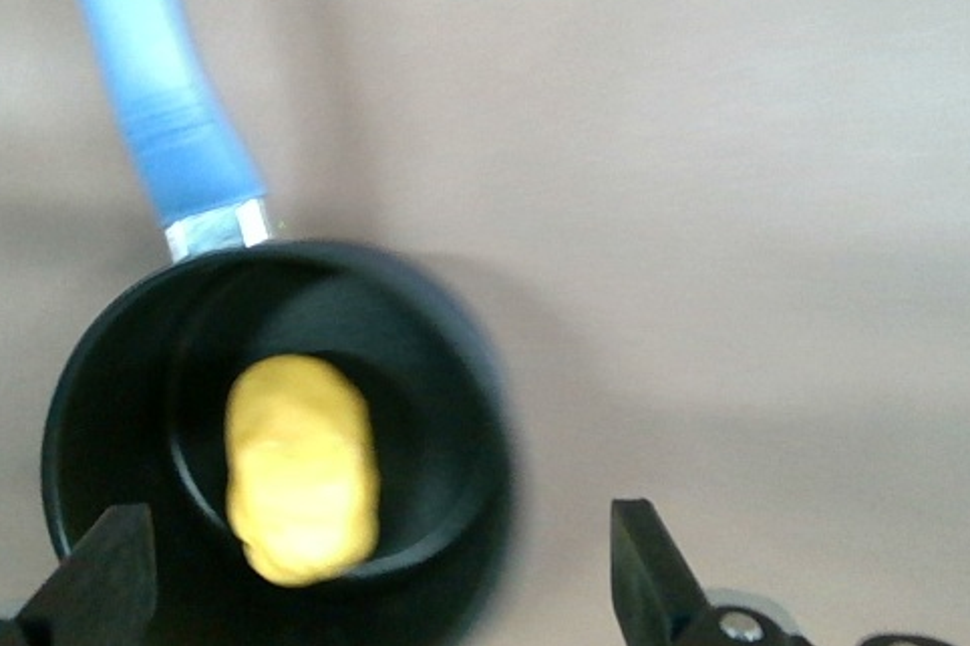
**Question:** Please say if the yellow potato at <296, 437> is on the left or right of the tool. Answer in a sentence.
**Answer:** With respect to the fingers, the yellow potato at <296, 437> is located on the left.

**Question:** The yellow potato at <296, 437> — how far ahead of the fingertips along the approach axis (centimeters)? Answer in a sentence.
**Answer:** The along-axis distance from the fingertips to the yellow potato at <296, 437> works out to 13.1 cm.

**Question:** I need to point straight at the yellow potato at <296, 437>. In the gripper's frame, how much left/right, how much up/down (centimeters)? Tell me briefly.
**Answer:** Move 4.0 cm to the left and 3.5 cm down.

